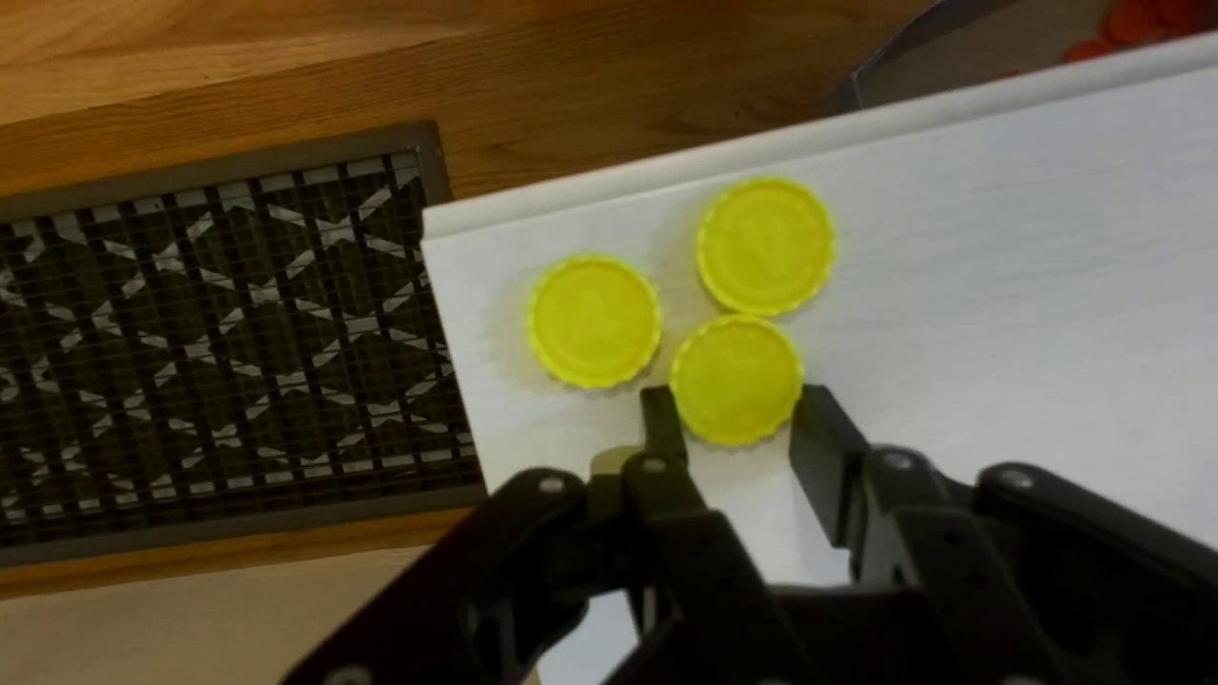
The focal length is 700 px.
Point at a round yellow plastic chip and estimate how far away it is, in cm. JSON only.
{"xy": [594, 307], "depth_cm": 16.6}
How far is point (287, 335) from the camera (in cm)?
86.9
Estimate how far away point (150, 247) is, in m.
0.846
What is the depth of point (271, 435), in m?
0.904
